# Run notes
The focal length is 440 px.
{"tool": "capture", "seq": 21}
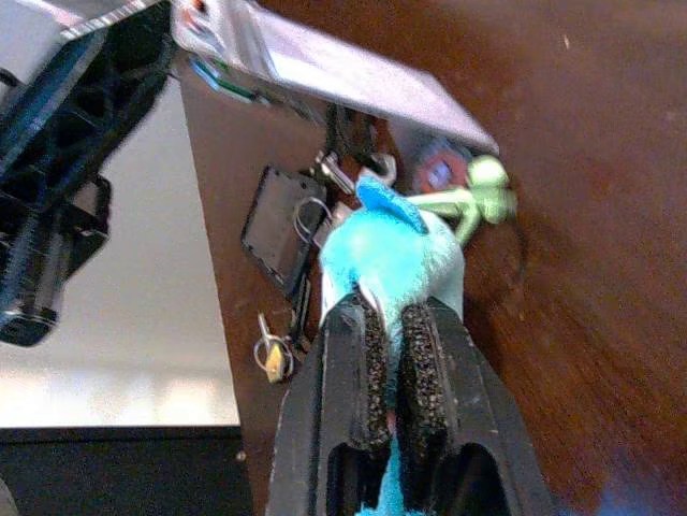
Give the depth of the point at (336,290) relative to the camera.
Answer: ~10.1 cm
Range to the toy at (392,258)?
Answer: ~9.7 cm
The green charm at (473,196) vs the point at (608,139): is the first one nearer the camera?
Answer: No
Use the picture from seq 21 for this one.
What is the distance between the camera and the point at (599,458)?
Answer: ~11.3 cm
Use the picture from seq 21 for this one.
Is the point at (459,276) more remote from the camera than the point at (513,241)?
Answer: No
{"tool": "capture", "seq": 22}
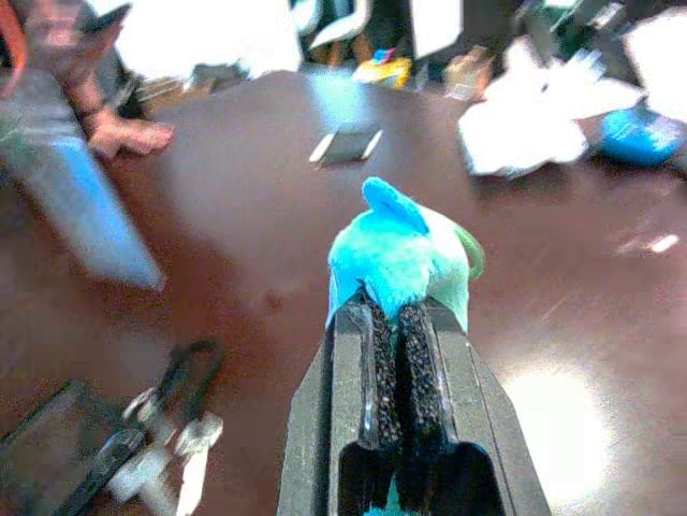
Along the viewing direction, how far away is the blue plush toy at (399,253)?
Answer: ~10.1 cm
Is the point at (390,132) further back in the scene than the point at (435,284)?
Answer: Yes
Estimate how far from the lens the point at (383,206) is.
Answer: ~11.3 cm
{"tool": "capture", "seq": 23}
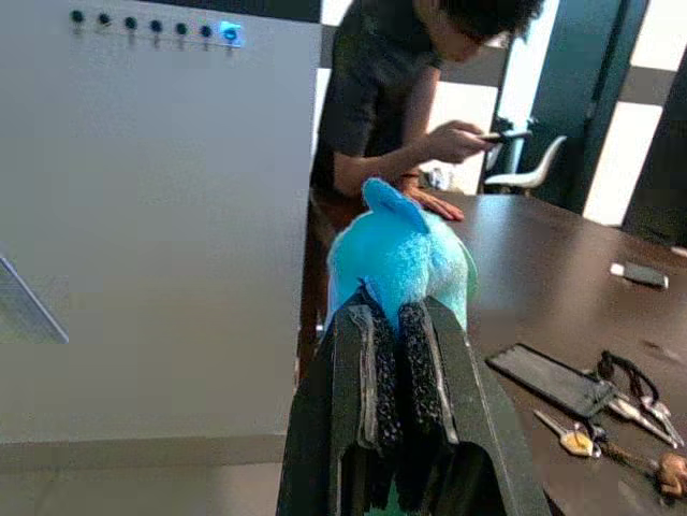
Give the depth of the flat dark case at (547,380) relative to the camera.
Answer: ~41.4 cm
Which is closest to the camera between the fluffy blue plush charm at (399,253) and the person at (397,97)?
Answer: The fluffy blue plush charm
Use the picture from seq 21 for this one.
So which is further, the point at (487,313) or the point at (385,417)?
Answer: The point at (487,313)
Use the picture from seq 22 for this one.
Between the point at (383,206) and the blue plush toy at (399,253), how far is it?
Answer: ~1.7 cm
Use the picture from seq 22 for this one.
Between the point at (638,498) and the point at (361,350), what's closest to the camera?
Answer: The point at (361,350)
